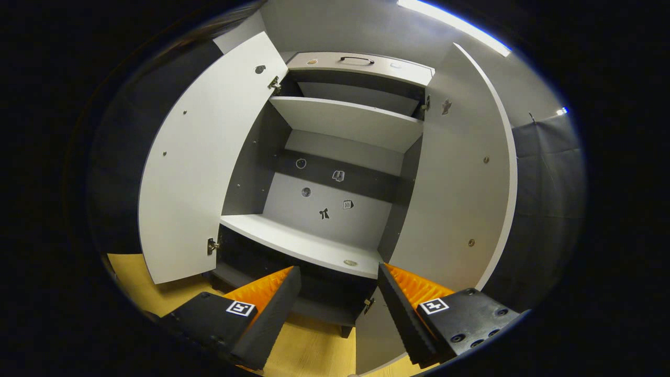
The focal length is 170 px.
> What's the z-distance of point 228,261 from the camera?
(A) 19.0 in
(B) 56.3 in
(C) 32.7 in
A
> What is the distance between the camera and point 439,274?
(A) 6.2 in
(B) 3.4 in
A
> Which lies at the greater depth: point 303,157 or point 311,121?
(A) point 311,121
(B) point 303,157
B
